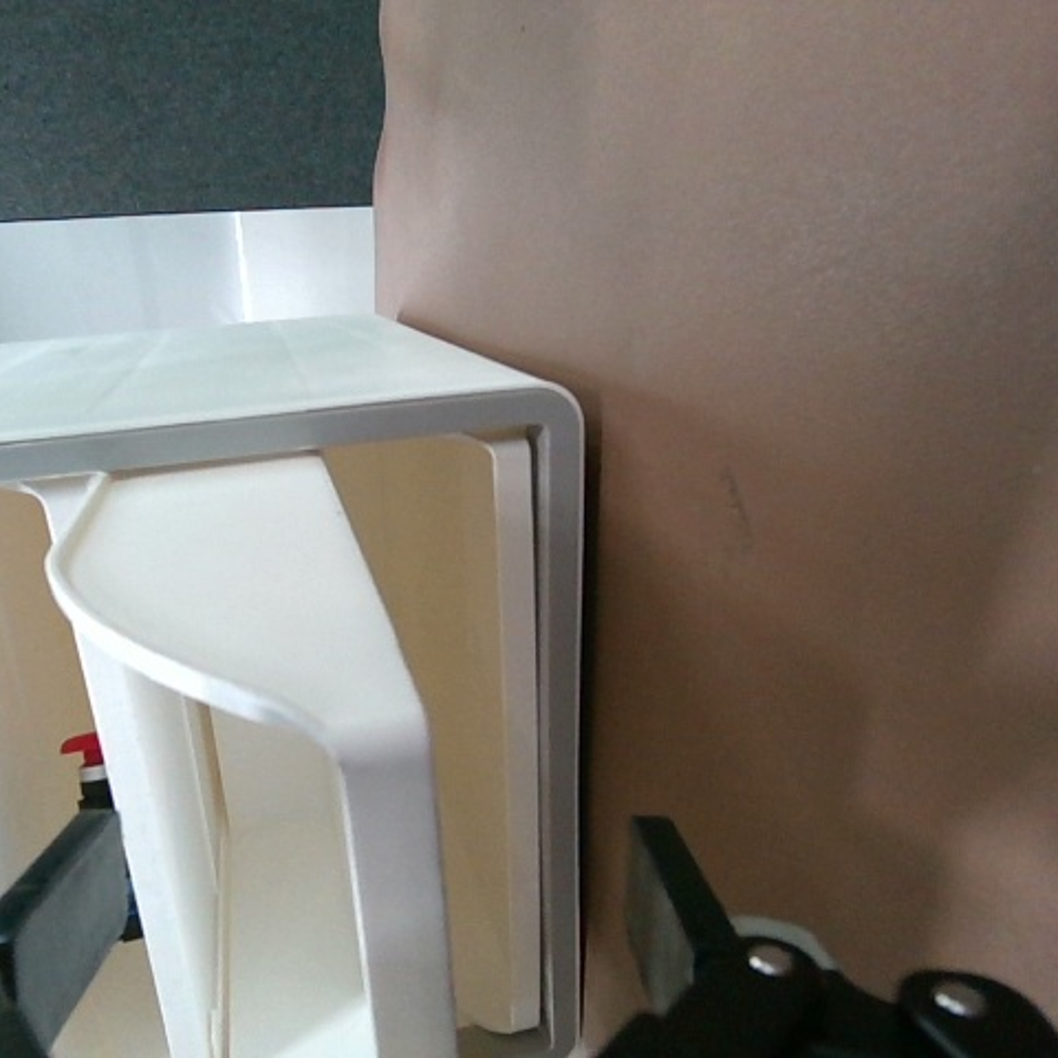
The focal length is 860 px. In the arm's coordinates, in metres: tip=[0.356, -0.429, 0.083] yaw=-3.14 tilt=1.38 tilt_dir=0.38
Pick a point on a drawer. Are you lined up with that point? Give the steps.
Drawer: pixel (292, 640)
Where the gripper would land, going straight down: (791, 784)
Gap right in the image: about -0.006 m
Gap up in the image: about 0.048 m
Image right, in the arm's axes = (cos(yaw), sin(yaw)) = (cos(-3.14), sin(-3.14)) = (-1.000, -0.002)
Image up, in the arm's axes = (-sin(yaw), cos(yaw)) = (0.002, -1.000)
Move = gap right * image right + gap up * image up = -0.006 * (-1.000, -0.002) + 0.048 * (0.002, -1.000) = (0.006, -0.048) m
New position = tip + move = (0.356, -0.429) + (0.006, -0.048) = (0.362, -0.477) m
Distance to move = sqrt(0.006^2 + (-0.048)^2) = 0.048 m
Lined up (within 0.02 m)? 0.048 >= 0.02, so no
